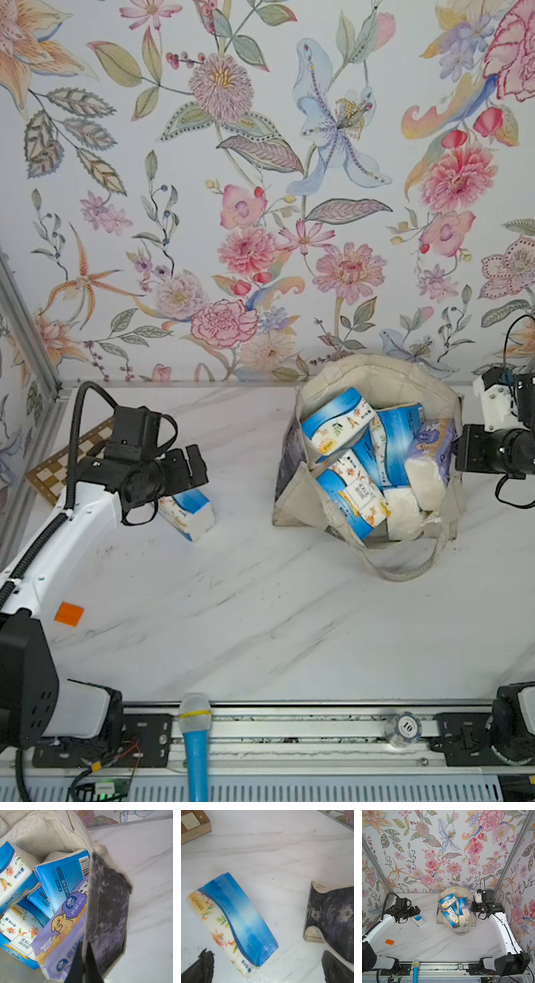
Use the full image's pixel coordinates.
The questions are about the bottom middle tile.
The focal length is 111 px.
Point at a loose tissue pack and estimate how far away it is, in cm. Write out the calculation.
Position in the image: (231, 922)
Endpoints: (205, 884), (263, 963)
Span in the image = √((263 - 205)² + (963 - 884)²) = 98 px
Real span ≈ 13.1 cm
Distance = focal length × real span / span in the image = 111 × 13.1 / 98 = 14.8 cm
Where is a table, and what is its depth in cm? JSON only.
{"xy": [282, 850], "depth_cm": 30.3}
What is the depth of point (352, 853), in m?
0.41
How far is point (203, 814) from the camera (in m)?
0.21
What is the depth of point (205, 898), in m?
0.14
